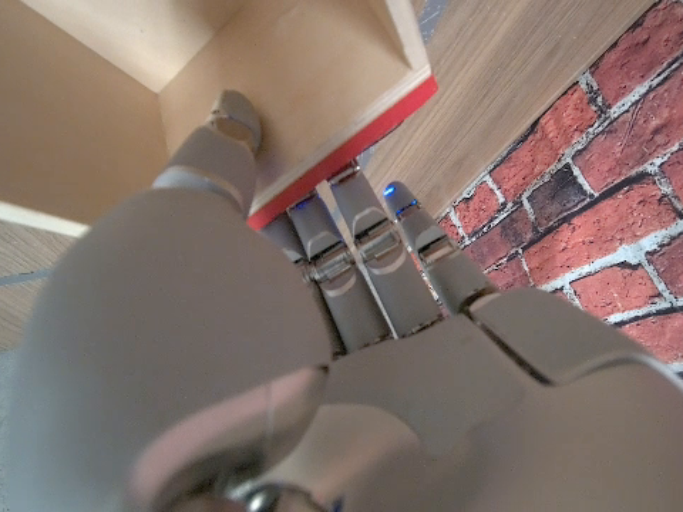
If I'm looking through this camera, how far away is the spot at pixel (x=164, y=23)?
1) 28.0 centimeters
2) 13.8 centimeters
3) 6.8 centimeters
2

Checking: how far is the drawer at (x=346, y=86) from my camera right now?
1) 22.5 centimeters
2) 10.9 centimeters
2

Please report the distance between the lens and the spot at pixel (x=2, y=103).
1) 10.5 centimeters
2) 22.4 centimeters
1

